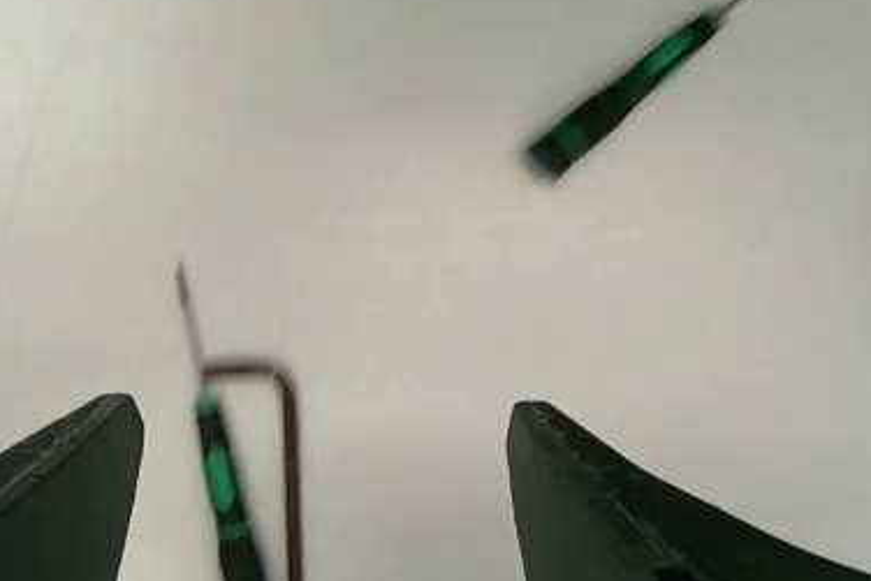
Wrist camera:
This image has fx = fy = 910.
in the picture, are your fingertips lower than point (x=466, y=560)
nope
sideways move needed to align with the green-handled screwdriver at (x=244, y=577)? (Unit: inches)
left: 1.4
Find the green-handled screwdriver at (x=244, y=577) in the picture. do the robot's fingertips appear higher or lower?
higher
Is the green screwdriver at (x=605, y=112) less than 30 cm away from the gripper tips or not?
yep
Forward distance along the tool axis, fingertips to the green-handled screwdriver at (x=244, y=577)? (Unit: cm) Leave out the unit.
5.5
